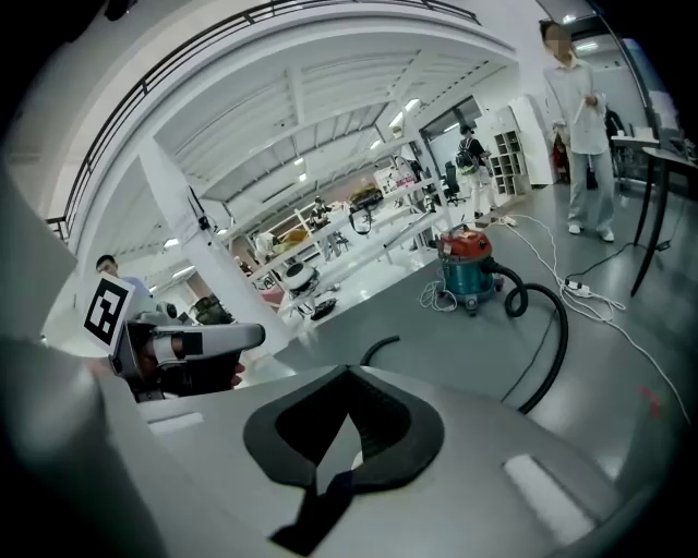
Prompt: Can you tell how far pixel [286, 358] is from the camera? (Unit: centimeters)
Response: 130.3 centimeters

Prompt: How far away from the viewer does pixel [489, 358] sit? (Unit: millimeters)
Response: 590 millimeters

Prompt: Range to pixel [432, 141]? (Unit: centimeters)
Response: 427.4 centimeters

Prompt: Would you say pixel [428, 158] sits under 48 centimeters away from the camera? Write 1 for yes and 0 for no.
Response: 0

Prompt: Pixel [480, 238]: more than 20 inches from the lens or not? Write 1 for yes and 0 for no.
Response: 1

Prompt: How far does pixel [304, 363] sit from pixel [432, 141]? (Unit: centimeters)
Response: 710.2 centimeters

